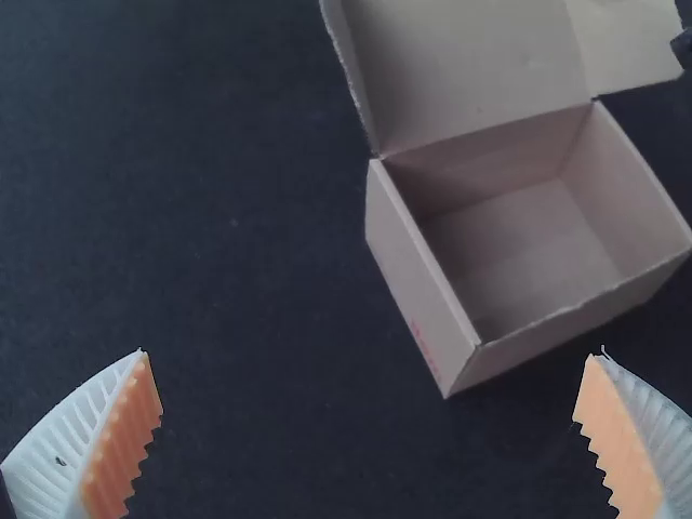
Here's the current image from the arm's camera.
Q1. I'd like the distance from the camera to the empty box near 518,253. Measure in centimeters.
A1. 41.5 centimeters

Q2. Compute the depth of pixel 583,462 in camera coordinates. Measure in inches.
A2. 13.7 inches

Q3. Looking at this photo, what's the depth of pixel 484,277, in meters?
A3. 0.404 meters

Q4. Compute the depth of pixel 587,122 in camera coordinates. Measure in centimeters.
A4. 39.1 centimeters

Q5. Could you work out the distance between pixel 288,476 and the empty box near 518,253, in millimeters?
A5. 220 millimeters

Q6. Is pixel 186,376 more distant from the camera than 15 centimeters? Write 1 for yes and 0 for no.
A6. 1

